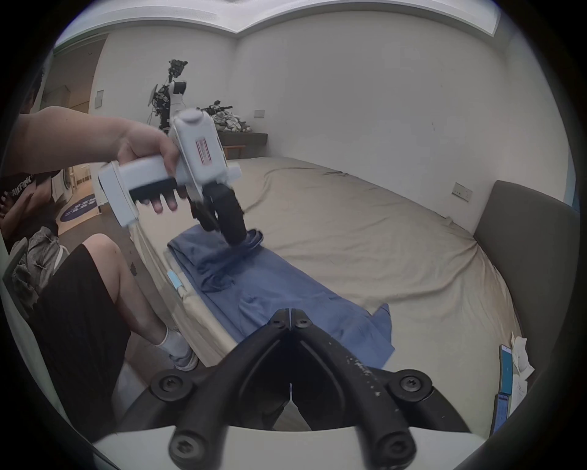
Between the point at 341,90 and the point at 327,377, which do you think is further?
the point at 341,90

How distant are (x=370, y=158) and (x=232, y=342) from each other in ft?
4.97

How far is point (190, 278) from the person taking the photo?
0.898 ft

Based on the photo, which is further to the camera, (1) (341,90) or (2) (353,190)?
(1) (341,90)

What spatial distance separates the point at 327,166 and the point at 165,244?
1.49 meters

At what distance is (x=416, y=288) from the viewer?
350mm

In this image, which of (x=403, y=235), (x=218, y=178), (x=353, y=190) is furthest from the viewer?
(x=353, y=190)

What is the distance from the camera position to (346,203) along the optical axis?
2.527 feet

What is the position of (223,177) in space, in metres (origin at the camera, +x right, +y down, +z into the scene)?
(-0.105, -0.088, 0.239)

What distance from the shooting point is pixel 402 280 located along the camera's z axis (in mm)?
369

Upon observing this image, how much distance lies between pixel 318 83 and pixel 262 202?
1.48 metres

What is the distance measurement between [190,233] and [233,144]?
4.994ft

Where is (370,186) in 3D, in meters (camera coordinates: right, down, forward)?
(0.589, -0.371, 1.208)

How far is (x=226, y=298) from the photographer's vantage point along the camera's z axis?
0.25 m

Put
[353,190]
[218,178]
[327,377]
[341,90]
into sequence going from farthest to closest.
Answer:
[341,90] → [353,190] → [218,178] → [327,377]

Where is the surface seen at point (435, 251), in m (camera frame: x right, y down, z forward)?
(0.548, 0.063, 0.522)

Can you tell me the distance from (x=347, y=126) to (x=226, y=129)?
1204 mm

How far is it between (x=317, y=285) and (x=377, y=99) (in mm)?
1528

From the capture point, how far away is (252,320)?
22.3 centimetres

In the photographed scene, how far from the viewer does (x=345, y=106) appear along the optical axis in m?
1.19

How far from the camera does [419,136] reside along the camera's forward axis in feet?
3.14

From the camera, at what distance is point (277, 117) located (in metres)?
1.62

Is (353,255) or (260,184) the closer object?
(353,255)
